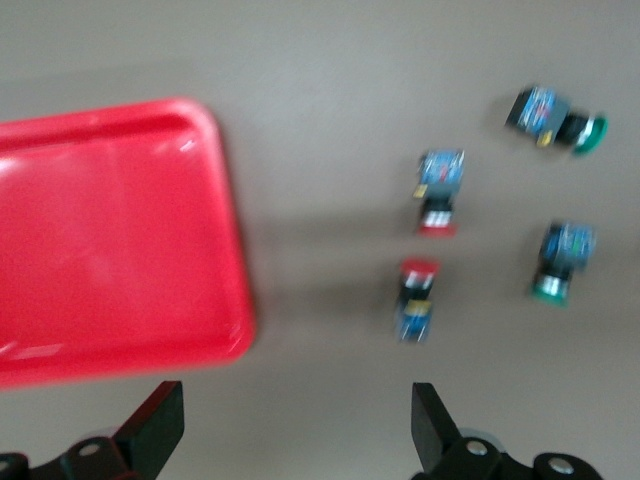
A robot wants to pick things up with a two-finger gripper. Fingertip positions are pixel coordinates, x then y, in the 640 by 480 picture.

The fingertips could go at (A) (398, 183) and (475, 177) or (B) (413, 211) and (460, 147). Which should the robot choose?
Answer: A

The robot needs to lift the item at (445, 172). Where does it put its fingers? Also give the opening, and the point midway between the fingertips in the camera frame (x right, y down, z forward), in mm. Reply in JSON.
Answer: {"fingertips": [[408, 187], [462, 190]], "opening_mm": 54, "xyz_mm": [111, -55, 384]}

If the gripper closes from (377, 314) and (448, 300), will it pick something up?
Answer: Yes

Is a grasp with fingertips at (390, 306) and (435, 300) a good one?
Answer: Yes

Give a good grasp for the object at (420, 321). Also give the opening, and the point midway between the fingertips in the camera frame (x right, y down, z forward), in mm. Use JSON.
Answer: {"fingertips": [[388, 302], [438, 306]], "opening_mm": 53, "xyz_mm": [97, 64, 415]}

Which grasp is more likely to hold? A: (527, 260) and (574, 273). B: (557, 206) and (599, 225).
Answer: A

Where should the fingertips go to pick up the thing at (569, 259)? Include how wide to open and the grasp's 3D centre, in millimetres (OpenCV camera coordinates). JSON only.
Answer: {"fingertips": [[522, 247], [590, 271]], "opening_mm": 80, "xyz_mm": [244, 16, 402]}

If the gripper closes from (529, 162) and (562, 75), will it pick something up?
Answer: Yes

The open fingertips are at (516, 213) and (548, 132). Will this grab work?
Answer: No

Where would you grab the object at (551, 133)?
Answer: [[535, 156], [559, 82]]

